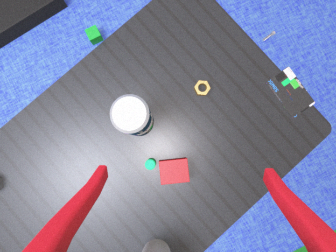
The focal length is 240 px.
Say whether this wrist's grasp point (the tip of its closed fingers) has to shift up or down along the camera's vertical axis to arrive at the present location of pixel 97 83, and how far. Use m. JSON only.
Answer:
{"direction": "up", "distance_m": 0.112}

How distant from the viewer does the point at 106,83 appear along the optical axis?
45.7cm

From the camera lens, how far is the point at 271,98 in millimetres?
459

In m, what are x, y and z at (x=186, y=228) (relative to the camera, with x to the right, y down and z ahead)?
(0.034, 0.187, 0.440)

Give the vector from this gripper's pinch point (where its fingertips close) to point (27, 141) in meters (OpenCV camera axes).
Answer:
(-0.270, -0.002, 0.290)

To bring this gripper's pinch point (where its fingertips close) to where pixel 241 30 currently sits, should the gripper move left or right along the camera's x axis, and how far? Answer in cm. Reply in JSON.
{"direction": "right", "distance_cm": 13.1}

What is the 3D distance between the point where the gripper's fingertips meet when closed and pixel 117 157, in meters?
0.309

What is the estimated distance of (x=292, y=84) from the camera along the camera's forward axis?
460mm

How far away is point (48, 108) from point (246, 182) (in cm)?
39.3

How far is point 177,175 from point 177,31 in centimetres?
27.1

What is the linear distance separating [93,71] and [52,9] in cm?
13.5

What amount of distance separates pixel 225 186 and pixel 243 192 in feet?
0.116

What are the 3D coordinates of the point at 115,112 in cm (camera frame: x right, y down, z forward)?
(-7.0, -1.8, 31.9)

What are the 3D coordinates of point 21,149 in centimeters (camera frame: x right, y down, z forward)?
(-27.0, 4.3, 44.7)

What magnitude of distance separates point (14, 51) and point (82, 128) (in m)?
0.196

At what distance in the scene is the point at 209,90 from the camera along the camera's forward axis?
1.504 ft

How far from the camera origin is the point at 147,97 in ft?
1.496

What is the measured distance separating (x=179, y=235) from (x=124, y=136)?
0.206 meters

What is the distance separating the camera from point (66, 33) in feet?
1.518

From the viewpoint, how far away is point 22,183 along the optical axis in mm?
442

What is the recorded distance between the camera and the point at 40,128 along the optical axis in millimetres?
450

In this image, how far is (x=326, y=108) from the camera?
0.459 metres
